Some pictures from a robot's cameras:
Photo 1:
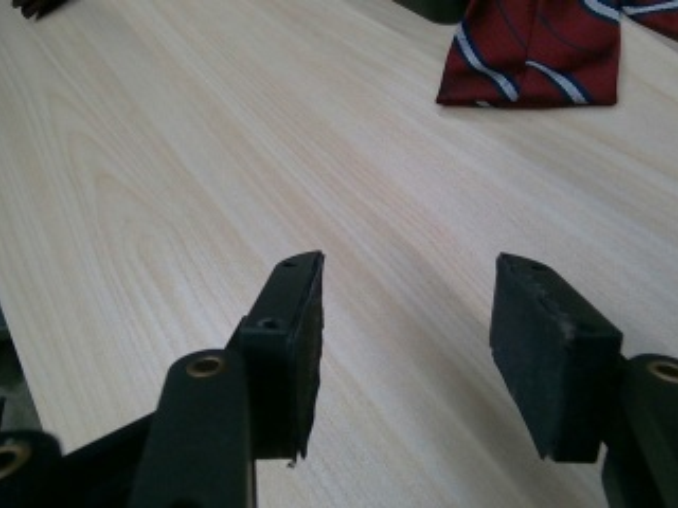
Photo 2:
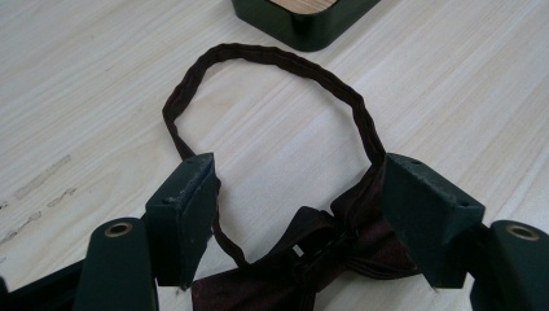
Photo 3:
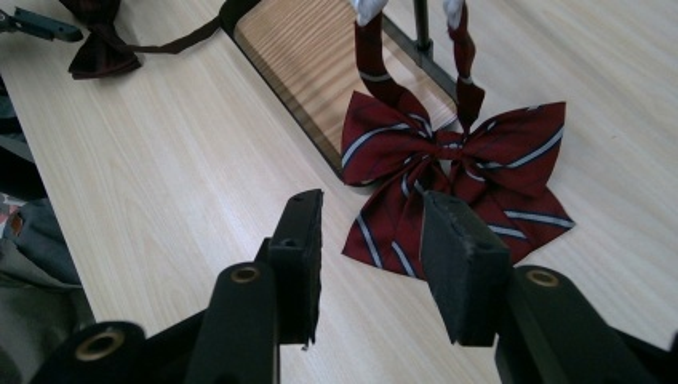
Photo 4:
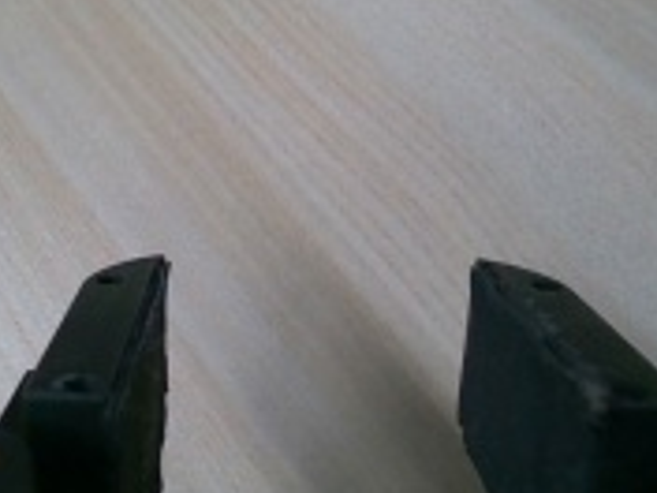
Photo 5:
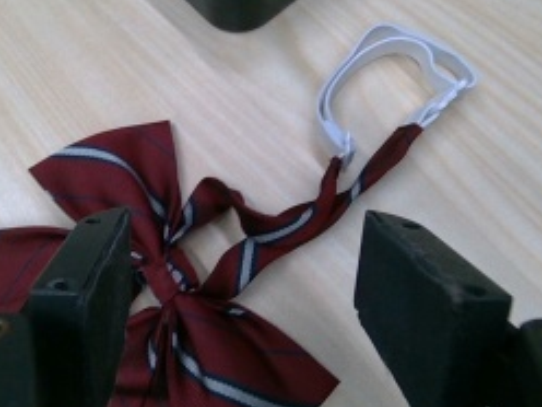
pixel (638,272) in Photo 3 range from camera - 20.8 cm
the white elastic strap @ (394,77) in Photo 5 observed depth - 21.1 cm
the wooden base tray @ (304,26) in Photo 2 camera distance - 18.4 cm
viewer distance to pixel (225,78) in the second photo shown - 20.1 cm
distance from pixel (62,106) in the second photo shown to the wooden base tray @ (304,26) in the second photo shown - 18.8 cm
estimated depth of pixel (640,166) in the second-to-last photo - 13.7 cm
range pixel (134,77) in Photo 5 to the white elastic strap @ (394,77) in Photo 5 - 11.2 cm
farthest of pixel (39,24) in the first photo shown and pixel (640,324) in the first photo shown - pixel (39,24) in the first photo shown
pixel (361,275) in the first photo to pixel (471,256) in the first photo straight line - 3.9 cm
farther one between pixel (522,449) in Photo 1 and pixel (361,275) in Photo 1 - pixel (361,275) in Photo 1
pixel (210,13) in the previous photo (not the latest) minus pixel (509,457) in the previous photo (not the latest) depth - 6.8 cm
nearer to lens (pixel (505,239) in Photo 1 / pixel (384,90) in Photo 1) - pixel (505,239) in Photo 1
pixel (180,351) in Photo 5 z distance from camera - 16.2 cm
